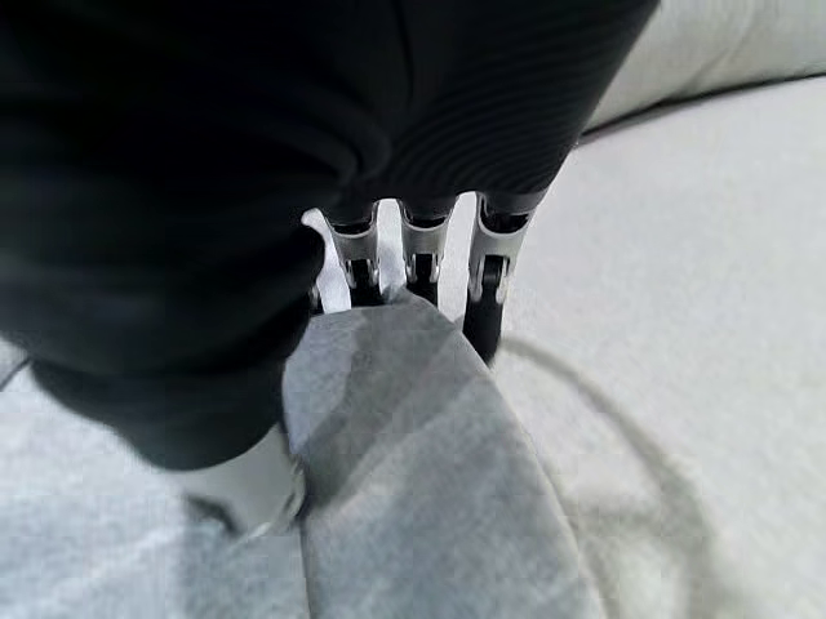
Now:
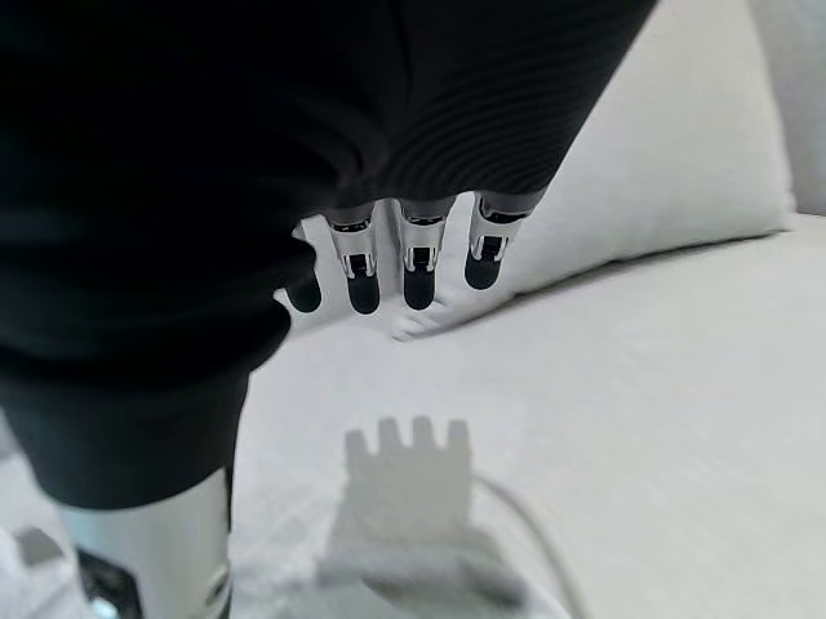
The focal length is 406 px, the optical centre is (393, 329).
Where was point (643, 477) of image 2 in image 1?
out of view
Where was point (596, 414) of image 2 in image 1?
out of view
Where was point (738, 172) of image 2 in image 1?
out of view
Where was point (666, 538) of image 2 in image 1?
out of view
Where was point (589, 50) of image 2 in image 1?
on the gripper
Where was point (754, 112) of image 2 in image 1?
out of view
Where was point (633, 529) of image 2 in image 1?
out of view
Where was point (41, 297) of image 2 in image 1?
on the gripper
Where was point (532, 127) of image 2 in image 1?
on the gripper
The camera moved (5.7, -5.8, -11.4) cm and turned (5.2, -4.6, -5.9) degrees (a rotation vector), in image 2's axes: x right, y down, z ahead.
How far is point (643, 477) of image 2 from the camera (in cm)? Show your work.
Match in image 1: out of view, so can't triangulate
Depth ≈ 20.5 cm
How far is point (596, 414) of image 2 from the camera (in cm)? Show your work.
Match in image 1: out of view, so can't triangulate
Depth ≈ 23.8 cm
